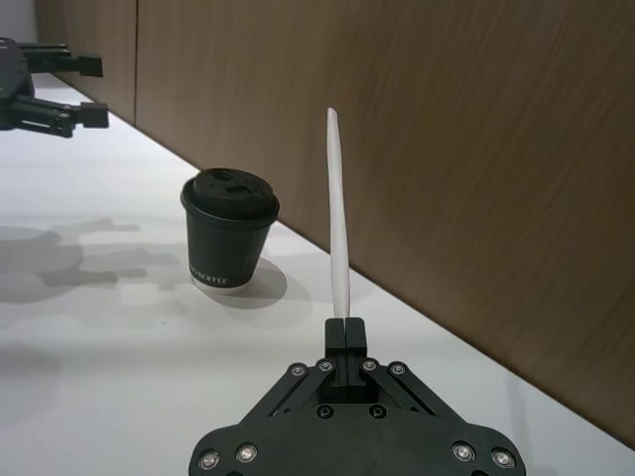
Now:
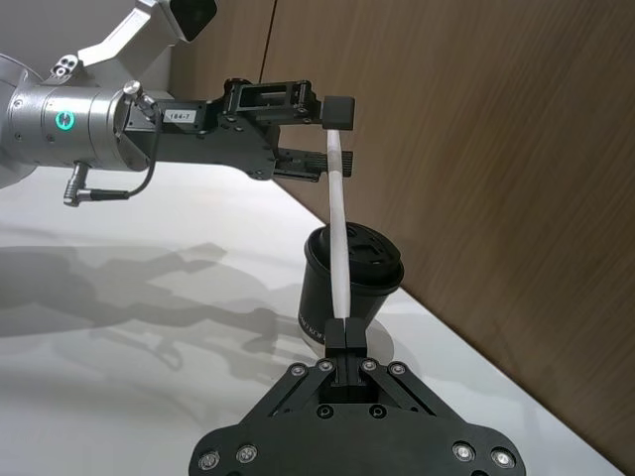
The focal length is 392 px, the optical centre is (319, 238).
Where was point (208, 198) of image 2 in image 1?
[94, 170]
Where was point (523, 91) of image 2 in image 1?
[371, 30]
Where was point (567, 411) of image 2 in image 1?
[442, 313]
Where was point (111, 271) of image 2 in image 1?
out of view
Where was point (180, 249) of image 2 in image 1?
[62, 220]
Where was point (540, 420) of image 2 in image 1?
[420, 325]
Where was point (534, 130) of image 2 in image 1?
[384, 65]
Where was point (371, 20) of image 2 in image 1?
out of view
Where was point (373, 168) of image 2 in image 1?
[256, 121]
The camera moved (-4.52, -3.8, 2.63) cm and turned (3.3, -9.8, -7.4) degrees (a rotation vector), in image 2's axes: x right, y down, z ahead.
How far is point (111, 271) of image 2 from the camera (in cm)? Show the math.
Match in image 1: out of view, so can't triangulate
Depth ≈ 38.9 cm
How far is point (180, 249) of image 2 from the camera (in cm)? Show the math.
Match in image 1: (62, 220)
Lens distortion: small
Without the rotation = (62, 220) rotated by (-3.3, 9.8, 7.4) degrees = (152, 217)
Parallax in y = 217 − 249 = -32 px
Pixels from centre = 217 − 238 = -21 px
Depth = (focal length × move down − pixels from centre × move ahead) / parallax = (392 × (-3.8) − (-21) × 2.63) / (-32) = (-1489.6 − (-55.23)) / (-32) = -1434.37 / (-32) = 44.8 cm
